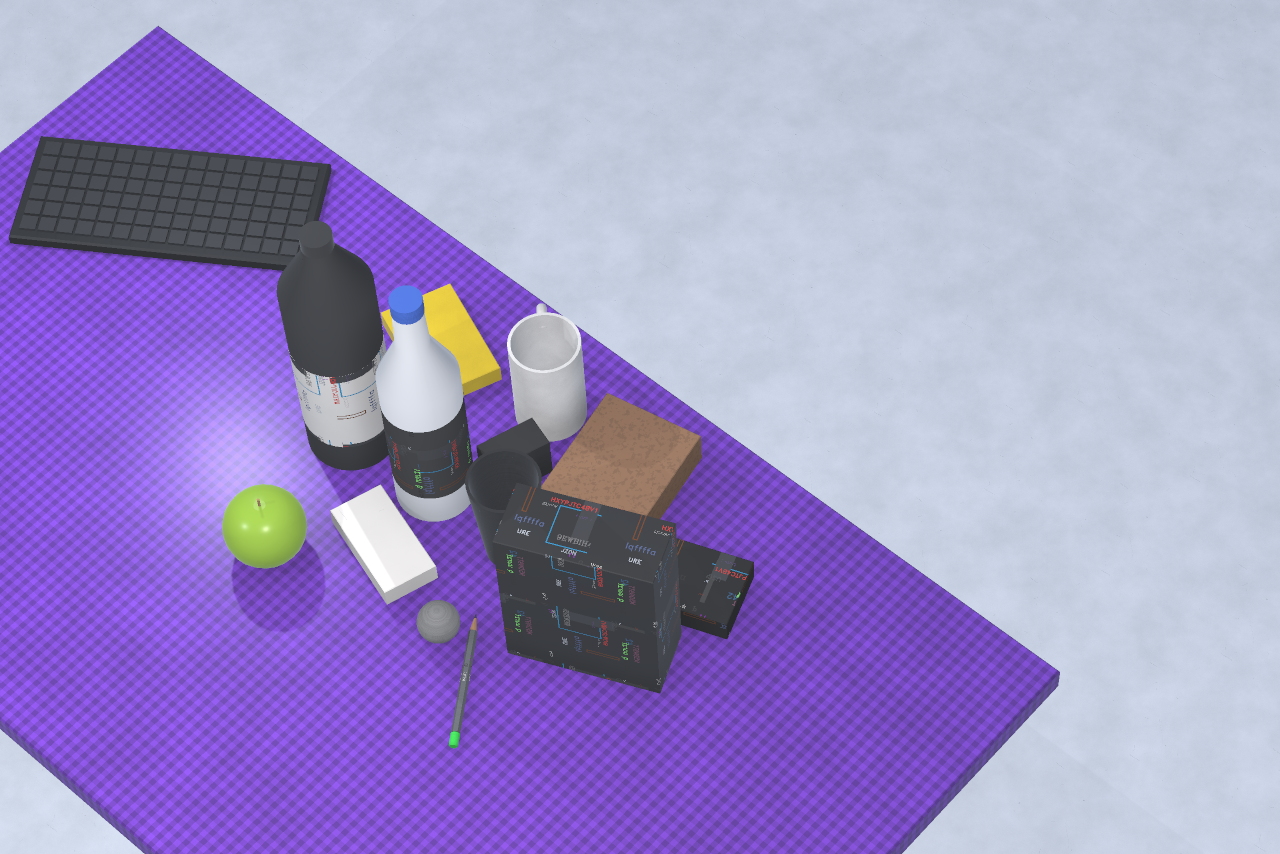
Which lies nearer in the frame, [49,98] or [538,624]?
[538,624]

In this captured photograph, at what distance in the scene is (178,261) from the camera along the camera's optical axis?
324.0 centimetres

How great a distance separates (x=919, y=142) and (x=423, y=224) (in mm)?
993

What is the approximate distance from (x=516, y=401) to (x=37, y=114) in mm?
1291

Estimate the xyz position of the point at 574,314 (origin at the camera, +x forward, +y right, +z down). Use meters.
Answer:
(3.930, -0.079, -0.135)

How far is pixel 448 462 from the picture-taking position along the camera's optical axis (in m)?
2.99

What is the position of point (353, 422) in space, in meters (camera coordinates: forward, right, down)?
(3.029, -0.266, -0.004)

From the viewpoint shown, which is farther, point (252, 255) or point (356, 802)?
point (252, 255)

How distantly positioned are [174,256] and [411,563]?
448 mm

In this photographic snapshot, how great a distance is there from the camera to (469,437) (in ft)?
9.89

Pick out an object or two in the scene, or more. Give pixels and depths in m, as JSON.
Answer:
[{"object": "box", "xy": [627, 460], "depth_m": 3.043}, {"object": "ball", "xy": [438, 621], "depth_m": 2.955}]

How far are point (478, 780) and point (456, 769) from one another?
23mm

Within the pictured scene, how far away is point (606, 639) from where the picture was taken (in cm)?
289.5

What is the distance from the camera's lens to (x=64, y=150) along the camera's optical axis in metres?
3.30

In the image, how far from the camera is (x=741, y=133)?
407.6cm

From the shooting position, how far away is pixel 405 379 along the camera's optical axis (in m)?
2.89

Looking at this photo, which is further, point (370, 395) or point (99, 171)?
point (99, 171)

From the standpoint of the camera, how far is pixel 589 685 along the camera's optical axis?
2.96 metres
